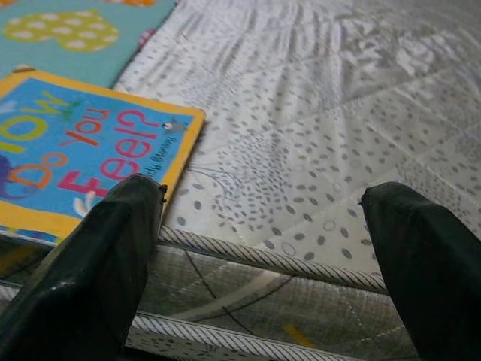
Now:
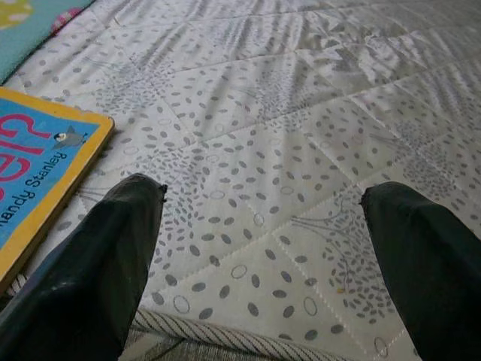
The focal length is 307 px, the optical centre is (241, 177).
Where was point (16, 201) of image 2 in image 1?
[149, 172]
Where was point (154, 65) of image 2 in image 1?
[223, 70]
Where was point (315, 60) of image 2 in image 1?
[358, 60]
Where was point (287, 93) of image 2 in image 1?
[339, 88]
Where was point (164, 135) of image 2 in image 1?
[245, 124]
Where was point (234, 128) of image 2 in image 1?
[301, 117]
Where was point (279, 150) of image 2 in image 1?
[342, 133]
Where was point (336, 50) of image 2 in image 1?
[375, 50]
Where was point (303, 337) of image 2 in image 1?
hidden
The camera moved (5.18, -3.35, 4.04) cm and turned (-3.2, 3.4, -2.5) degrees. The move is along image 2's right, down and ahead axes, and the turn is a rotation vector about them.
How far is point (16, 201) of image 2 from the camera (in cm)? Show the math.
Match in image 1: (149, 172)
Lens distortion: small
With the camera's turn undone = (149, 172) rotated by (3.2, -3.4, 2.5) degrees = (129, 150)
Shift in x = 129 - 16 = 113 px
Pixels from centre = 129 - 241 = -112 px
Depth = (focal length · move right - pixels from centre · move ahead) / shift = (307 · 5.18 - (-112) · 4.04) / 113 = (1590.26 - (-452.48)) / 113 = 2042.74 / 113 = 18.1 cm
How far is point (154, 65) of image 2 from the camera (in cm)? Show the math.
Match in image 1: (223, 70)
Lens distortion: small
With the camera's turn undone = (223, 70) rotated by (3.2, -3.4, 2.5) degrees = (209, 49)
Shift in x = 209 - 154 = 55 px
Pixels from centre = 209 - 241 = -32 px
Depth = (focal length · move right - pixels from centre · move ahead) / shift = (307 · 5.18 - (-32) · 4.04) / 55 = (1590.26 - (-129.28)) / 55 = 1719.54 / 55 = 31.3 cm
